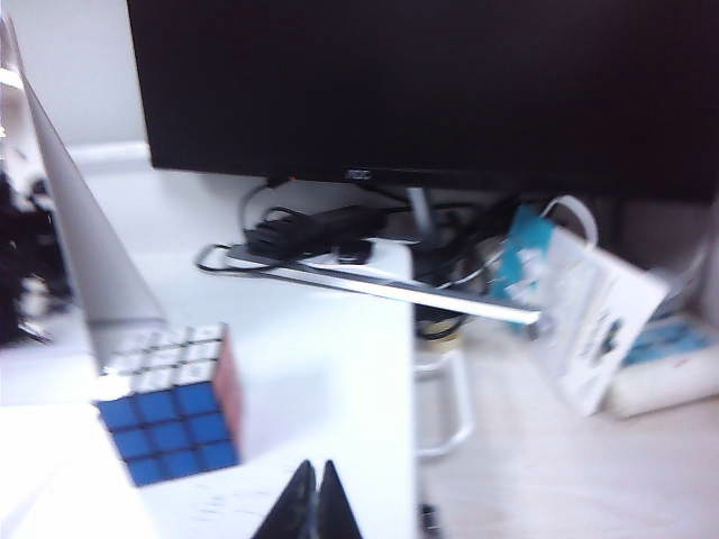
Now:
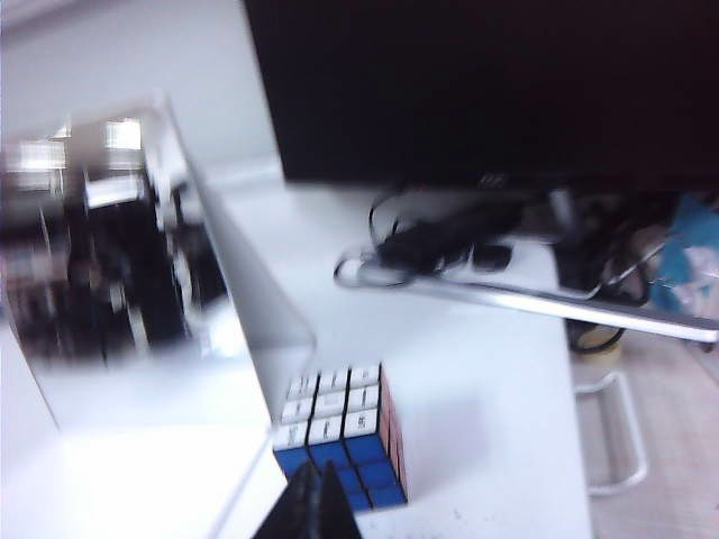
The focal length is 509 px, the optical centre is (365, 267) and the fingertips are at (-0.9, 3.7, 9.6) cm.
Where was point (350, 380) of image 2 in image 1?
[189, 337]
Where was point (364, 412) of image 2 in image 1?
[198, 363]
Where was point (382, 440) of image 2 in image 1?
[214, 390]
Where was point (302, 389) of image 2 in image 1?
[137, 347]
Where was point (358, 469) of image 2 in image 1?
[187, 423]
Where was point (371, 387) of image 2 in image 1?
[211, 343]
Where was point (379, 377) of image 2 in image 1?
[222, 336]
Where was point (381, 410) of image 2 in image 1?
[218, 364]
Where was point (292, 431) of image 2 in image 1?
[118, 383]
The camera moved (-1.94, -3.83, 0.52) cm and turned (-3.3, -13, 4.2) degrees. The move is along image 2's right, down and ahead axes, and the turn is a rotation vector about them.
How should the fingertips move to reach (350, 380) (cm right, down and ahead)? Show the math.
Same point in image 1: (189, 337)
Lens distortion: small
Without the rotation = (189, 337) rotated by (3.3, 13, -4.2) degrees = (316, 312)
Parallax in y = 312 − 380 = -68 px
Pixels from centre = 312 − 267 = 45 px
Depth = (focal length × move down − pixels from centre × move ahead) ÷ parallax = (509 × (-3.83) − 45 × 0.52) ÷ (-68) = (-1949.47 − 23.4) ÷ (-68) = -1972.87 ÷ (-68) = 29.0 cm
Right of the camera = (x − centre x) × depth ÷ focal length = (350 − 365) × 29.0 ÷ 509 = -0.9 cm
Down from the camera = (y − centre y) × depth ÷ focal length = (380 − 267) × 29.0 ÷ 509 = 6.4 cm
Offset = (right, down, depth) − fingertips = (-0.9, 6.4, 29.0) − (-0.9, 3.7, 9.6) = (0.0, 2.7, 19.4) cm
If I closed now, would that point be between the fingertips? no
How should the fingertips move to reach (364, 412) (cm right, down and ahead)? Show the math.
Same point in image 1: (198, 363)
Lens distortion: small
Without the rotation = (198, 363) rotated by (3.3, 13, -4.2) degrees = (326, 336)
Parallax in y = 336 − 412 = -76 px
Pixels from centre = 336 − 267 = 69 px
Depth = (focal length × move down − pixels from centre × move ahead) ÷ parallax = (509 × (-3.83) − 69 × 0.52) ÷ (-76) = (-1949.47 − 35.88) ÷ (-76) = -1985.35 ÷ (-76) = 26.1 cm
Right of the camera = (x − centre x) × depth ÷ focal length = (364 − 365) × 26.1 ÷ 509 = -0.1 cm
Down from the camera = (y − centre y) × depth ÷ focal length = (412 − 267) × 26.1 ÷ 509 = 7.4 cm
Offset = (right, down, depth) − fingertips = (-0.1, 7.4, 26.1) − (-0.9, 3.7, 9.6) = (0.8, 3.7, 16.5) cm
If I closed now, would that point be between the fingertips? no
